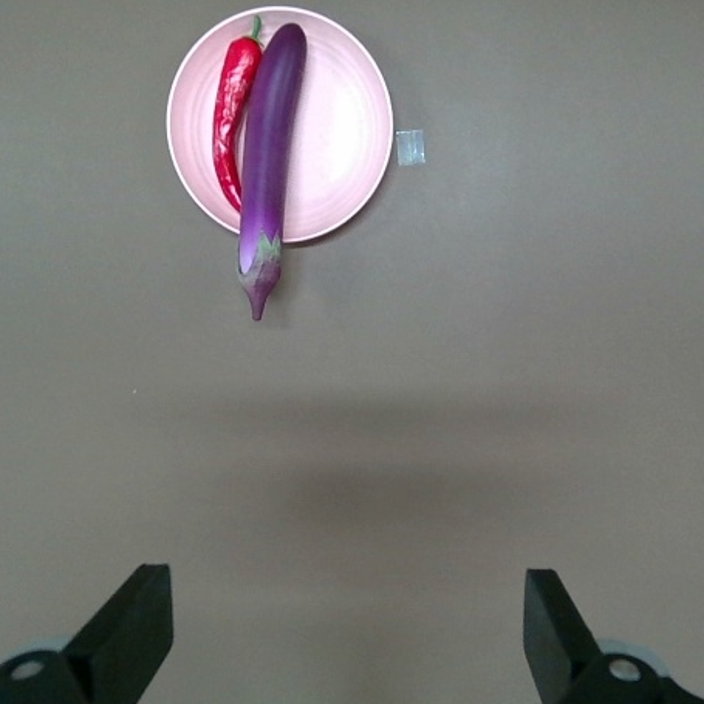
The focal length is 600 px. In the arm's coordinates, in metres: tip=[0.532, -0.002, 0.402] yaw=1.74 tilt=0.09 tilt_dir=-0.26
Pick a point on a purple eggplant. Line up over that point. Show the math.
Purple eggplant: at (276, 92)
Where the gripper would land: (393, 347)
Offset right in the image ~ -0.094 m
Offset up in the image ~ 0.221 m
Image right, in the arm's axes = (cos(yaw), sin(yaw)) = (cos(1.74), sin(1.74)) = (-0.168, 0.986)
Image up, in the arm's axes = (-sin(yaw), cos(yaw)) = (-0.986, -0.168)
Move = offset right * image right + offset up * image up = -0.094 * (-0.168, 0.986) + 0.221 * (-0.986, -0.168) = (-0.202, -0.130) m
Target = tip + move = (0.532, -0.002) + (-0.202, -0.130) = (0.330, -0.132) m
Distance to move = sqrt((-0.202)**2 + (-0.130)**2) = 0.240 m
Lined up to begin with (within 0.02 m)? 0.240 >= 0.02, so no
